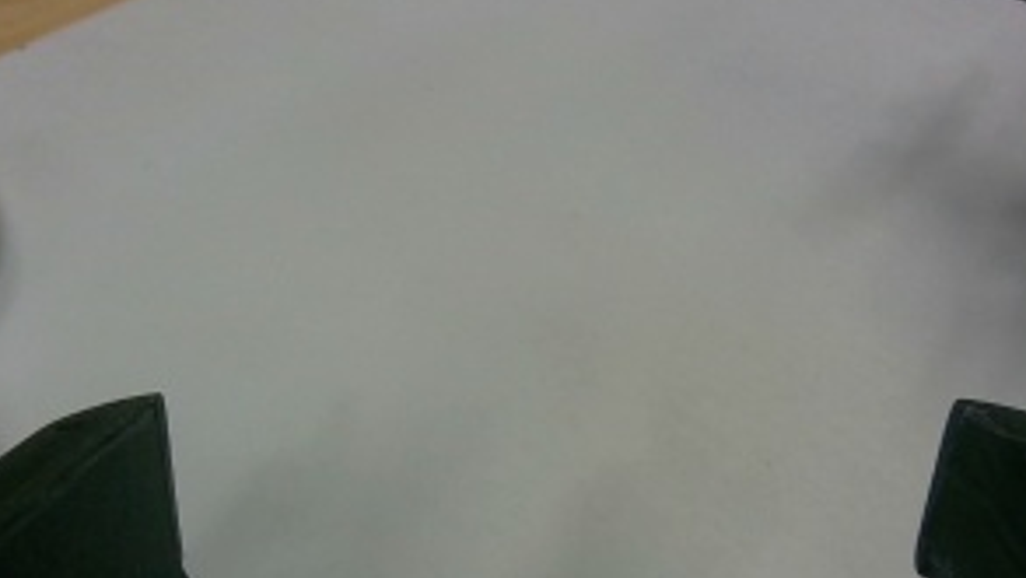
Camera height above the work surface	8.0 in
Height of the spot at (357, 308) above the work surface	0.0 in
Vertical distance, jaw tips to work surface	4.2 in
